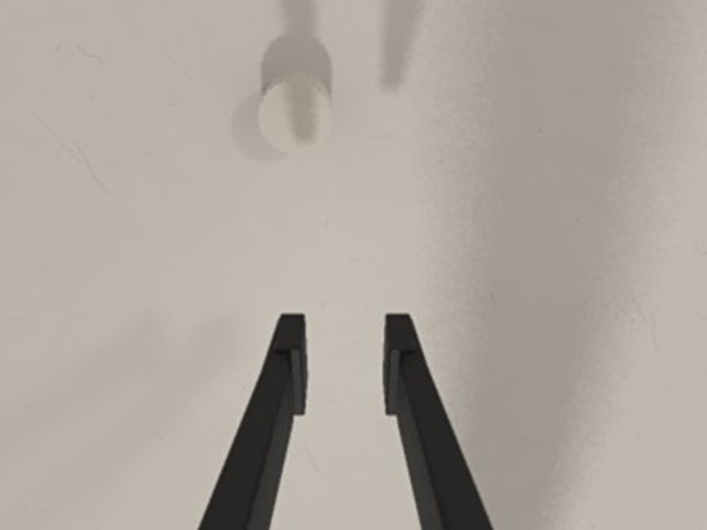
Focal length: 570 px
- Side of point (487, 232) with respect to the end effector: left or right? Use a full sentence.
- To grasp point (487, 232), the jaws have to slide right.
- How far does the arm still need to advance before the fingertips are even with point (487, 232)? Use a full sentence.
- The forward distance from the fingertips along the tool axis to point (487, 232) is 7.9 cm.
